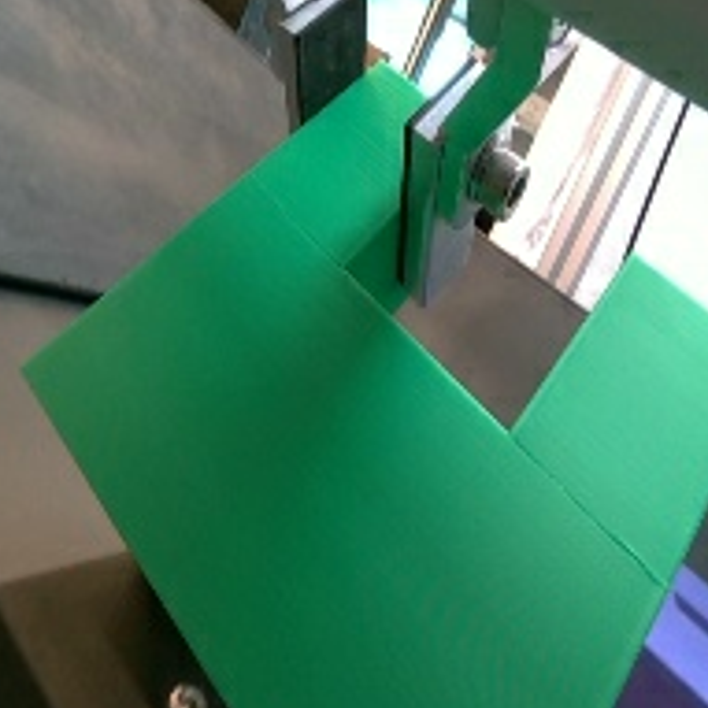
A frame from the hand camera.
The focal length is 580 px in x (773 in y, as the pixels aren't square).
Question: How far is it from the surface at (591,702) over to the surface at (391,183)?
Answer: About 8.3 cm, straight-line.

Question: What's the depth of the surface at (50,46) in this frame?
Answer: It's roughly 31.3 cm from the lens.

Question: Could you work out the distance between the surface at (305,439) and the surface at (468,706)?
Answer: Approximately 4.0 cm.

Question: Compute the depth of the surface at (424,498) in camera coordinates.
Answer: The surface at (424,498) sits about 9.7 cm away.

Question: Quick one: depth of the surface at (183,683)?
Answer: That's 15.0 cm.

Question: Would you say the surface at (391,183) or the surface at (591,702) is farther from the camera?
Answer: The surface at (391,183).

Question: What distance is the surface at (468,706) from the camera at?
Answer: 8.5 cm or so.

